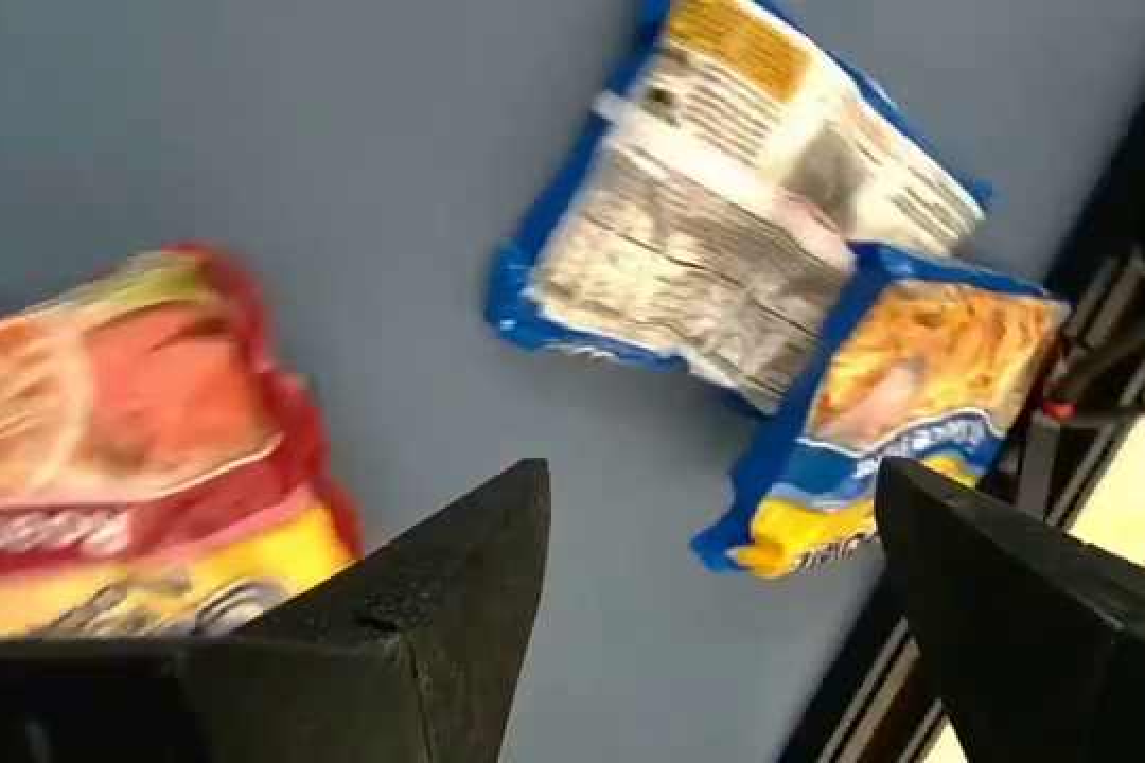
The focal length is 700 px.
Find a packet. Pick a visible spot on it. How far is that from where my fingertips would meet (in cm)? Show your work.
Where the fingertips would meet: pixel (731, 500), depth: about 10.9 cm
Packet: pixel (912, 384), depth: about 19.7 cm
Ahead = object depth - fingertip depth = 19.7 - 10.9 = 8.8 cm
Right of the fingertips: about 6.0 cm
Down from the fingertips: about -1.8 cm
Straight-line distance = sqrt(ahead^2 + right^2 + down^2) = sqrt(8.8^2 + 6.0^2 + (-1.8)^2) = 10.8 cm
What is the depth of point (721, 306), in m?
0.20
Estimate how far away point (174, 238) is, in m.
0.18
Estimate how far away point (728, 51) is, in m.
0.17
